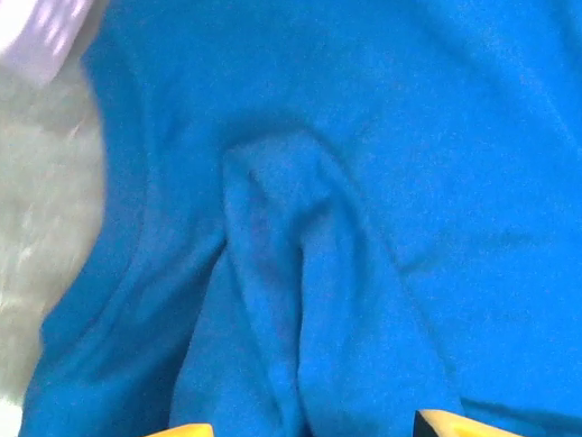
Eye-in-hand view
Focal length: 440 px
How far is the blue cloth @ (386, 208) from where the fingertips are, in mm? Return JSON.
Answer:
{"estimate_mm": 157}
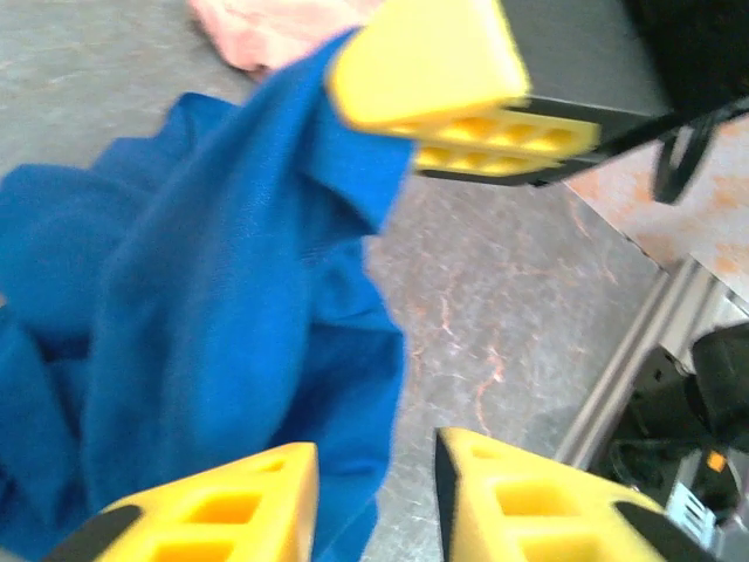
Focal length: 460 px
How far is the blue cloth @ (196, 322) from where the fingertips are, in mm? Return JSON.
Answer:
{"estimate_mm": 49}
